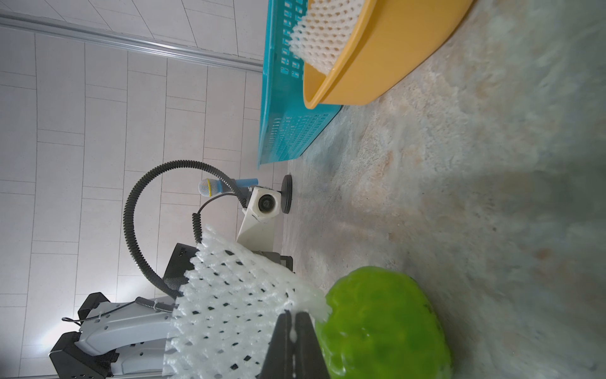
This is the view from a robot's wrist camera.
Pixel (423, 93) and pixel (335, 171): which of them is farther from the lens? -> Pixel (335, 171)
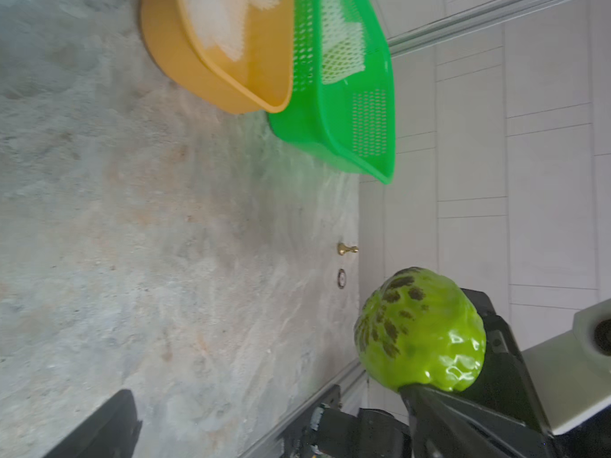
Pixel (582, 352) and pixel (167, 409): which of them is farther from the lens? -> Pixel (167, 409)
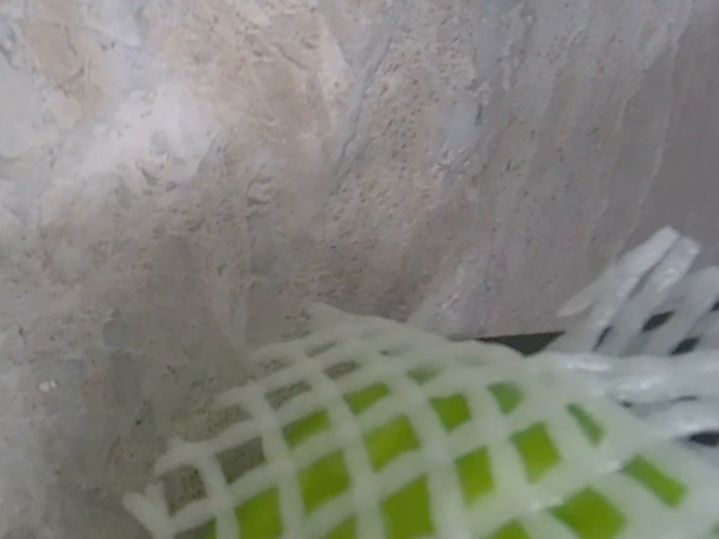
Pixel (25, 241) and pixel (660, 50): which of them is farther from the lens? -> Pixel (660, 50)
